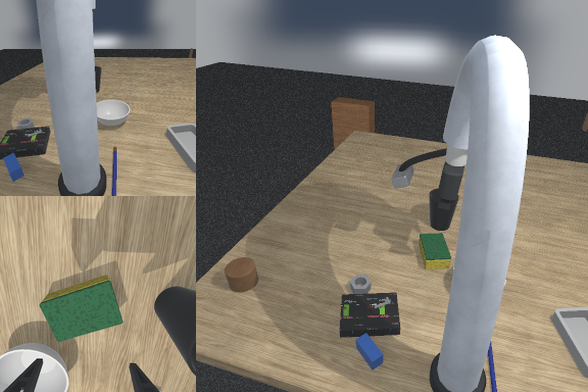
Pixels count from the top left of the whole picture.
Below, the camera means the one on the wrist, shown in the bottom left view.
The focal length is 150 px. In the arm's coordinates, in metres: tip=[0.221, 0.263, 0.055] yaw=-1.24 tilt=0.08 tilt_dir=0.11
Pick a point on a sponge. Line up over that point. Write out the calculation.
Sponge: pixel (81, 308)
Spot straight below the gripper: (87, 318)
Offset right in the picture: about -0.006 m
Offset up in the picture: about 0.013 m
Picture right, in the arm's axes = (cos(yaw), sin(yaw)) = (cos(-1.24), sin(-1.24)) = (0.325, -0.946)
Picture up, in the arm's axes = (-sin(yaw), cos(yaw)) = (0.946, 0.325)
Move = offset right * picture right + offset up * picture up = -0.006 * (0.325, -0.946) + 0.013 * (0.946, 0.325) = (0.010, 0.010) m
Goal = tip + move = (0.221, 0.263) + (0.010, 0.010) = (0.231, 0.273) m
Distance to move = sqrt(0.010^2 + 0.010^2) = 0.014 m
Lined up already (within 0.02 m)? 0.014 < 0.02, so yes
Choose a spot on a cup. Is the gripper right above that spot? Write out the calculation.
Cup: pixel (188, 324)
Spot straight below the gripper: (87, 318)
Offset right in the picture: about 0.089 m
Offset up in the picture: about 0.022 m (measured in the arm's xy plane; from this camera angle, the point appears below the landing spot)
Picture right, in the arm's axes = (cos(yaw), sin(yaw)) = (cos(-1.24), sin(-1.24)) = (0.325, -0.946)
Picture up, in the arm's axes = (-sin(yaw), cos(yaw)) = (0.946, 0.325)
Move = offset right * picture right + offset up * picture up = 0.089 * (0.325, -0.946) + 0.022 * (0.946, 0.325) = (0.050, -0.077) m
Goal = tip + move = (0.221, 0.263) + (0.050, -0.077) = (0.271, 0.186) m
Distance to move = sqrt(0.050^2 + (-0.077)^2) = 0.092 m
Lined up (within 0.02 m)? 0.092 >= 0.02, so no
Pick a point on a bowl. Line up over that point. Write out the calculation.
Bowl: pixel (22, 360)
Spot straight below the gripper: (87, 318)
Offset right in the picture: about -0.103 m
Offset up in the picture: about -0.099 m
Picture right, in the arm's axes = (cos(yaw), sin(yaw)) = (cos(-1.24), sin(-1.24)) = (0.325, -0.946)
Picture up, in the arm's axes = (-sin(yaw), cos(yaw)) = (0.946, 0.325)
Move = offset right * picture right + offset up * picture up = -0.103 * (0.325, -0.946) + (-0.099) * (0.946, 0.325) = (-0.127, 0.065) m
Goal = tip + move = (0.221, 0.263) + (-0.127, 0.065) = (0.094, 0.328) m
Distance to move = sqrt((-0.127)^2 + 0.065^2) = 0.143 m
Lined up already (within 0.02 m)? 0.143 >= 0.02, so no
